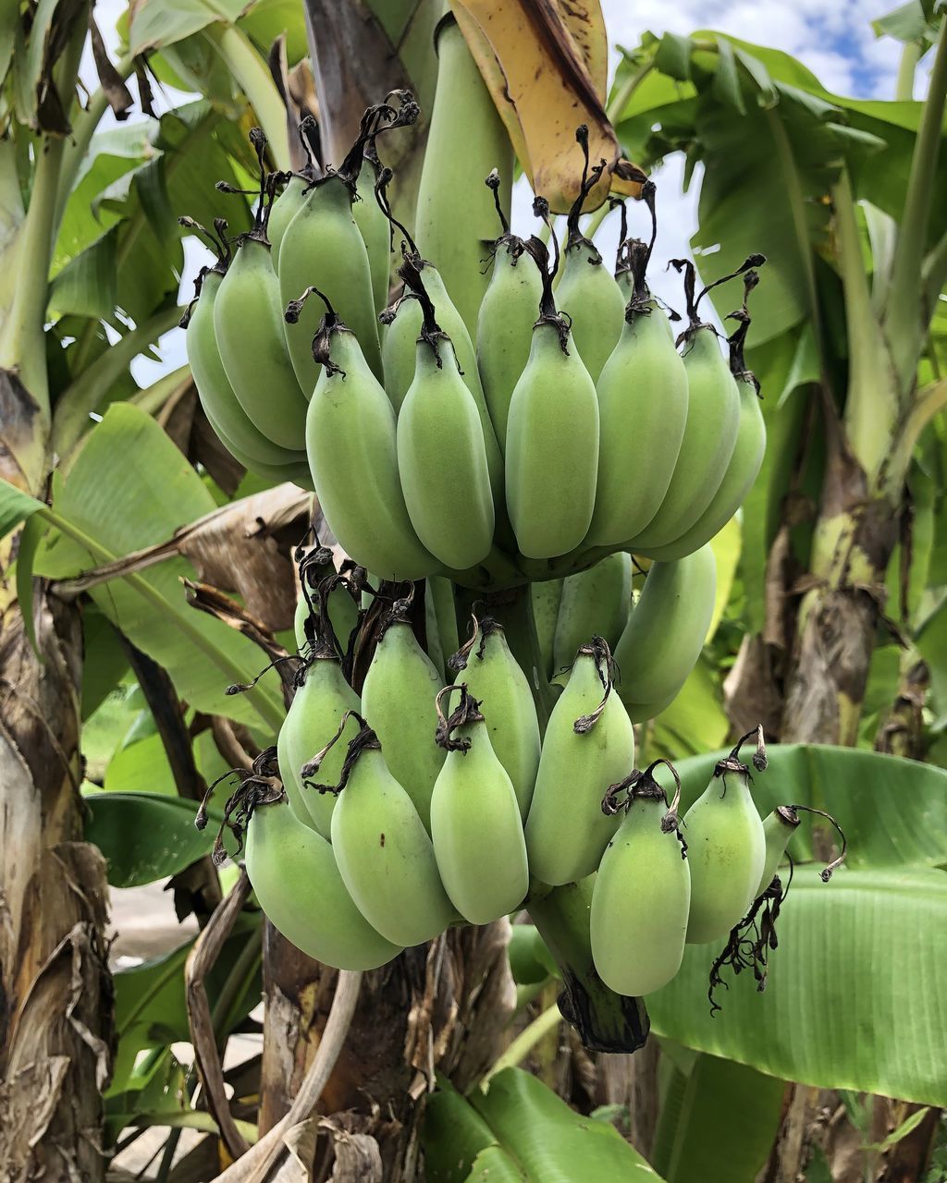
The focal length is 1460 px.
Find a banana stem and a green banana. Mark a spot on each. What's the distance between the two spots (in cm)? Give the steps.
Banana stem: pixel (582, 975), depth ~ 64.5 cm
Green banana: pixel (639, 415), depth ~ 61.1 cm
Offset in the image plane ~ 24.5 cm
Depth offset = 64.5 - 61.1 = 3.4 cm
Straight-line distance = sqrt(offset in the image plane**2 + depth offset**2) = sqrt(24.5**2 + 3.4**2) = 24.7 cm
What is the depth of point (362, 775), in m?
0.593
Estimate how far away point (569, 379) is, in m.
0.595
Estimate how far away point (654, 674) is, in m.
0.701
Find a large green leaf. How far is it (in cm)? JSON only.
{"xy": [152, 600], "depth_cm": 110.8}
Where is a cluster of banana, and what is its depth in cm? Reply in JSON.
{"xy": [461, 400], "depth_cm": 59.6}
